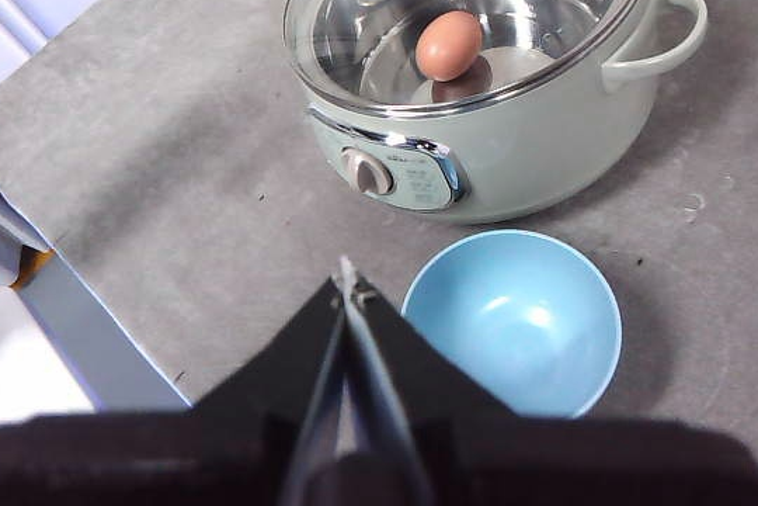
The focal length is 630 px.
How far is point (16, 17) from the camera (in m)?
1.402
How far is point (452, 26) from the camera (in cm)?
45.8
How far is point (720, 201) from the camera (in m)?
0.404
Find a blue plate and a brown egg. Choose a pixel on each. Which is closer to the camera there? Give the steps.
Blue plate: pixel (513, 304), depth ~ 39.5 cm
Brown egg: pixel (447, 47), depth ~ 45.5 cm
Compare the depths: 39.5 < 45.5
Closer to the camera: blue plate
